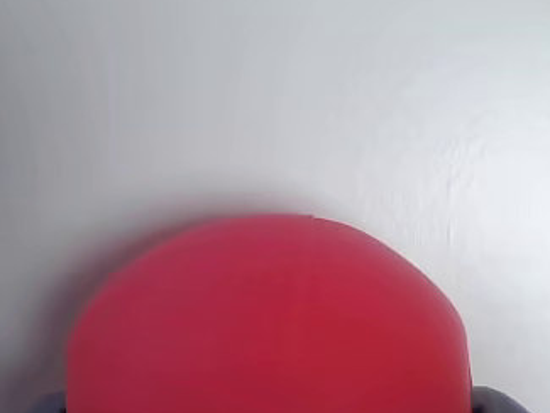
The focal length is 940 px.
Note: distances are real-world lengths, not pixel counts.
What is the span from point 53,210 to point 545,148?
0.077 meters

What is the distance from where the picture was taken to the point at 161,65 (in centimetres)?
14.1

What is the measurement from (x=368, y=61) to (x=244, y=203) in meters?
0.028

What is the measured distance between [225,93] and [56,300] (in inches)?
1.66

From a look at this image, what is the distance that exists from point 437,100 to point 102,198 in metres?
0.054

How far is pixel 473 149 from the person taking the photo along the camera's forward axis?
0.137 metres

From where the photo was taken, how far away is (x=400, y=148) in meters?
0.138

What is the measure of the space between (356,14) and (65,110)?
48 mm

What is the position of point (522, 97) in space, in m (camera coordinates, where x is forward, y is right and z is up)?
(0.136, 0.037, 0.017)

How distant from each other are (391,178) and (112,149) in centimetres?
4.3

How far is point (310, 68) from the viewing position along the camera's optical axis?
0.139m

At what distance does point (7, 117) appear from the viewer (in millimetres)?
142

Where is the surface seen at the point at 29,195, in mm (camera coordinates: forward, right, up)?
(142, -39, 2)

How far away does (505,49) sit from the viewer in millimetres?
136

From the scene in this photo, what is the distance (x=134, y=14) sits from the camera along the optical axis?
141 mm

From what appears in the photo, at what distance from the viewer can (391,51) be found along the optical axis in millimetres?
138

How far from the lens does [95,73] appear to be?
5.57 inches

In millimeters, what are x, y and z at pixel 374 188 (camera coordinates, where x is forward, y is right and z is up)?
(139, 15, 3)
